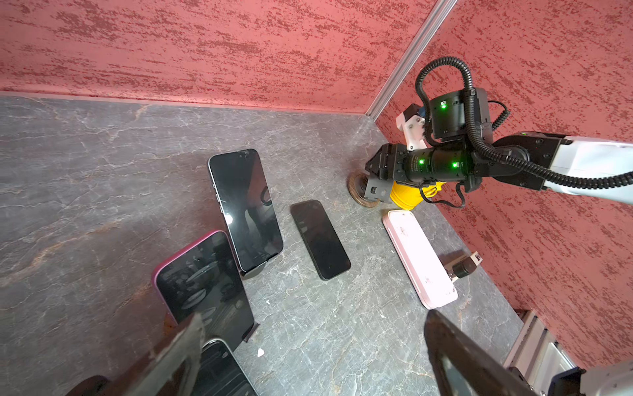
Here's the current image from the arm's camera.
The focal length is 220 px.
Query: how much distance between gripper fingers and the dark phone located at (321, 241)
Report lengths in centimetres. Roughly is fine.
Result: Around 33 cm to the dark phone located at (321, 241).
Query: Tool tip moves 4 cm along its heading. Still short of the pink-rimmed phone located at (196, 279) afterwards?
Result: yes
Query: Does the TCP fall short of the pink case located at (429, 278) after 40 cm along its heading?
Result: no
Query: In order to align with the pink case located at (429, 278), should the arm translate left or right?
Result: Right!
Query: For the next grasp on the pink-rimmed phone located at (196, 279), shift left or shift right?
Result: Easy: left.
